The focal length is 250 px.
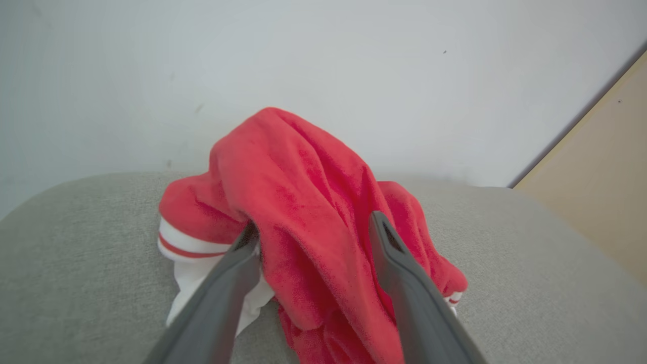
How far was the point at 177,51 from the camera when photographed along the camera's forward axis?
0.257 meters

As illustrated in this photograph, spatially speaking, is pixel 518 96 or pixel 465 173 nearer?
pixel 518 96

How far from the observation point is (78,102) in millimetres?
251

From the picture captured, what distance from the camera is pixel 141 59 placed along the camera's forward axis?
24.9 cm

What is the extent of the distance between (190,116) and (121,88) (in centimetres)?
7.3

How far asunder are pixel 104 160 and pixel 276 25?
0.270 meters

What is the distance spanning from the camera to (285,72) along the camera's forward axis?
0.314m

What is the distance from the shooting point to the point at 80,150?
28.4 centimetres

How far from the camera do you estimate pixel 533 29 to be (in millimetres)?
409

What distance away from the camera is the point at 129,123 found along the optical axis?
0.939 feet

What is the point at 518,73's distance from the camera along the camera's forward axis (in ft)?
1.545

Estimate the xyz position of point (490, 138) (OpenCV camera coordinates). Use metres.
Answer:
(0.413, -0.156, 0.589)

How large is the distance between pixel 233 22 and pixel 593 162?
0.993 m

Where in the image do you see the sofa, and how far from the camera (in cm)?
(76, 227), 16.0 cm

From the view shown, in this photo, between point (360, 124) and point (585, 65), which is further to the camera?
point (585, 65)

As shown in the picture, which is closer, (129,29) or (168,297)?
(168,297)

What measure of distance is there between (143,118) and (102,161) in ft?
0.271

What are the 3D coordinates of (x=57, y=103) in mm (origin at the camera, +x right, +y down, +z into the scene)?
(-280, -104, 244)
